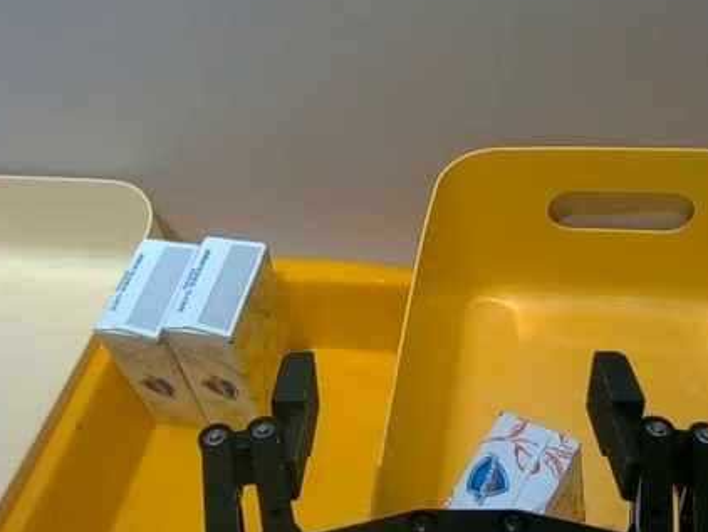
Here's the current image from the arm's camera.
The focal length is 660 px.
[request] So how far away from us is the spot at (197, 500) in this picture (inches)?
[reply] 14.8
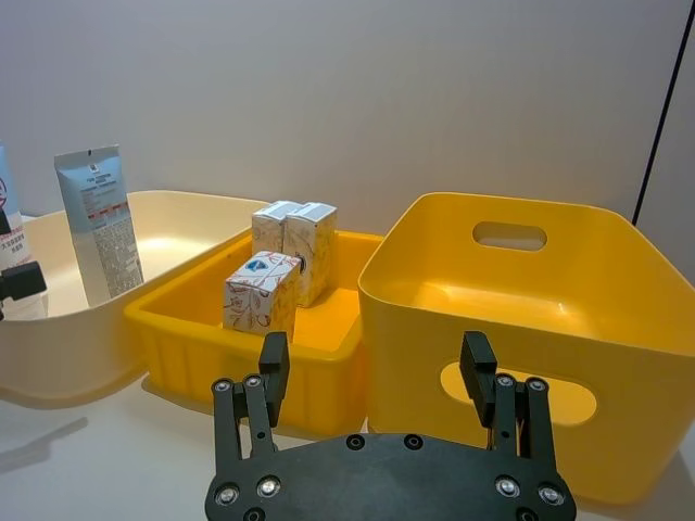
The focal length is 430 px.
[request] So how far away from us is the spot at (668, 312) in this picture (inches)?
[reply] 11.3
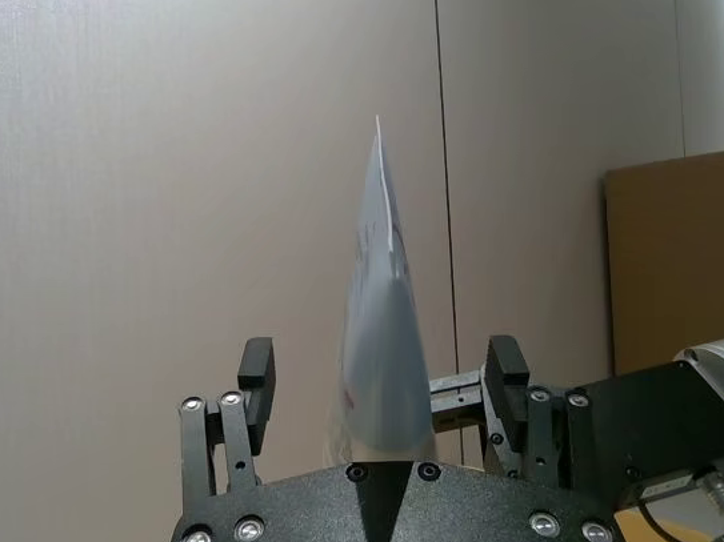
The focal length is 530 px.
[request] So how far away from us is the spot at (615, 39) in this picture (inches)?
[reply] 39.4
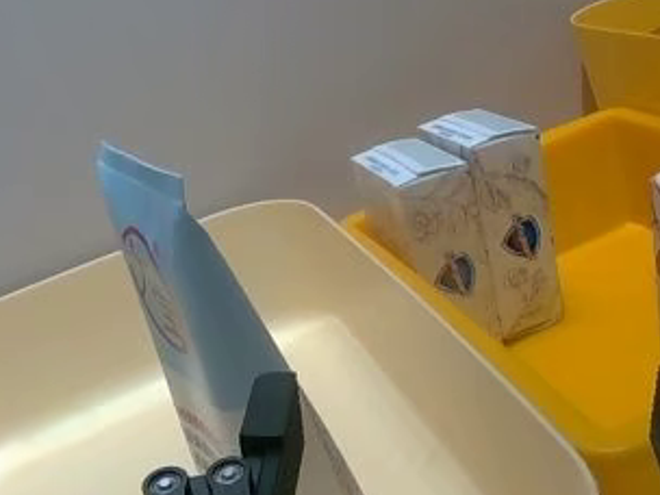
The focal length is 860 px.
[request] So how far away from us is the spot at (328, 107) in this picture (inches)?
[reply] 19.0
